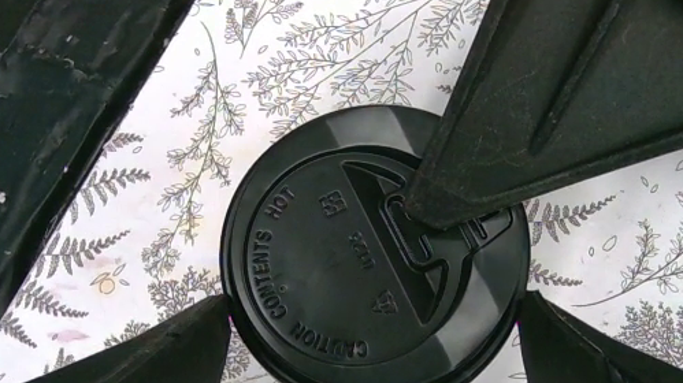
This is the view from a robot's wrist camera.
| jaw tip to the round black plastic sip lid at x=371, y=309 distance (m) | 0.007 |
